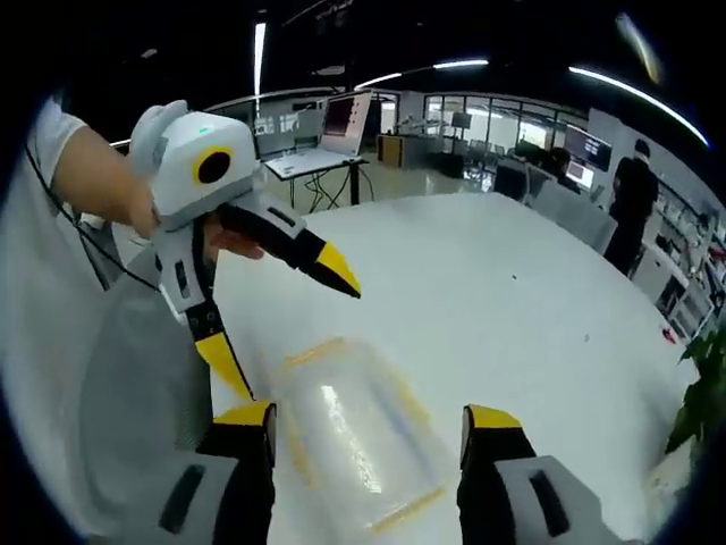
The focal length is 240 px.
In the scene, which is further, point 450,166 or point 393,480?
point 450,166

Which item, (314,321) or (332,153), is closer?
(314,321)

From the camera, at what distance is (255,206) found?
0.166m

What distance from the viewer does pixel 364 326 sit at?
0.350 meters

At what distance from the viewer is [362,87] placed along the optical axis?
4.557 meters

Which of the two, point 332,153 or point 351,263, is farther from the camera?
point 332,153

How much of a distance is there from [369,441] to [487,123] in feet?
21.895

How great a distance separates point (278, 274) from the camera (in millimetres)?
451

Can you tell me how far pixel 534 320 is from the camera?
34.7 centimetres

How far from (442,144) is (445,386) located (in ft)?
18.354

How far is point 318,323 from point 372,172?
180.92 inches

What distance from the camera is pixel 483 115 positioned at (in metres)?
4.242

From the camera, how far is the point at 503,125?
403.5 cm

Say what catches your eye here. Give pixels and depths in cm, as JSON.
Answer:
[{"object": "box", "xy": [352, 437], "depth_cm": 22.4}]

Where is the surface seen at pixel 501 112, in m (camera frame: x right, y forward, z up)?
(3.348, 3.884, 4.319)

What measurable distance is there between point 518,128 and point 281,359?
21.057ft

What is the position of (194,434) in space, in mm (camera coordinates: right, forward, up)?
(-213, 203, -180)

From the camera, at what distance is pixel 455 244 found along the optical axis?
543 millimetres
